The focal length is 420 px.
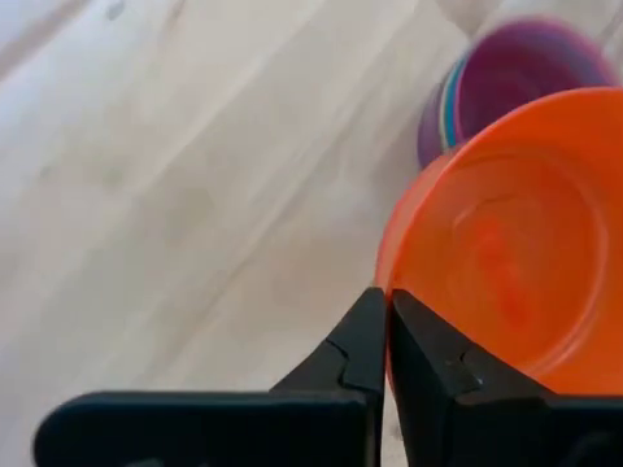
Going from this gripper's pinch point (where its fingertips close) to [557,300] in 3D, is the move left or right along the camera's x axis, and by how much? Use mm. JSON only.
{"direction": "right", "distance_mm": 72}

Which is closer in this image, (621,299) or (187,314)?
(621,299)

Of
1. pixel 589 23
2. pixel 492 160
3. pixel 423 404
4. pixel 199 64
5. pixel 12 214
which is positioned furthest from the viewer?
pixel 589 23

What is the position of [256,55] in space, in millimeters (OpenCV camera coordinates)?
(-33, -109, 262)

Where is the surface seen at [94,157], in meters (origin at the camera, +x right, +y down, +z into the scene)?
(-0.117, -0.041, 0.241)

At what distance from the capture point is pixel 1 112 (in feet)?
0.767

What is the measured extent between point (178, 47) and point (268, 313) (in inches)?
6.45

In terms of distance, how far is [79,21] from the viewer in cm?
24.4

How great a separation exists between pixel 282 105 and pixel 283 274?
0.340 ft

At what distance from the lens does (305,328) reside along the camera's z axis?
0.256 meters

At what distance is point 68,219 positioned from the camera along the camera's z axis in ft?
0.775

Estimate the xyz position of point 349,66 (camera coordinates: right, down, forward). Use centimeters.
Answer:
(2.5, -10.8, 27.3)

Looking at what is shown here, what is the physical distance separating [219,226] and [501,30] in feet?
0.662

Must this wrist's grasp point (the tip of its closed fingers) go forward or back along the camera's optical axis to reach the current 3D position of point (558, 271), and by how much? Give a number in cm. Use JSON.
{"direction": "forward", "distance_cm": 4.1}

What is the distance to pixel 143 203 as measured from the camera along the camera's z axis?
244 mm

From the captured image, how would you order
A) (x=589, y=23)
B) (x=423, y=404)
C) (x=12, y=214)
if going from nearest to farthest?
(x=423, y=404)
(x=12, y=214)
(x=589, y=23)

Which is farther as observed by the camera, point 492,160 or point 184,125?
point 184,125

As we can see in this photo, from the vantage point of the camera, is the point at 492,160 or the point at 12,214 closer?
the point at 492,160

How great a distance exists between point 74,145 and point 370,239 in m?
0.175

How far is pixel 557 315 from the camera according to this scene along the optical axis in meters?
0.150

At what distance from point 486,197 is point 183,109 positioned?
183mm

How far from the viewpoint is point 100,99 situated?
0.243 m

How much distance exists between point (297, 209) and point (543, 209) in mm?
147

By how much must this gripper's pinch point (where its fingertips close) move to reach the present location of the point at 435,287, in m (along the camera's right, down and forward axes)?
(0.021, -0.002, 0.032)

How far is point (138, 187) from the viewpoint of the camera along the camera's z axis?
0.800 ft

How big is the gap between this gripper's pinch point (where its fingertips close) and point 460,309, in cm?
4.8

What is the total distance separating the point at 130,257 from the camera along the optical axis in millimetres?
241
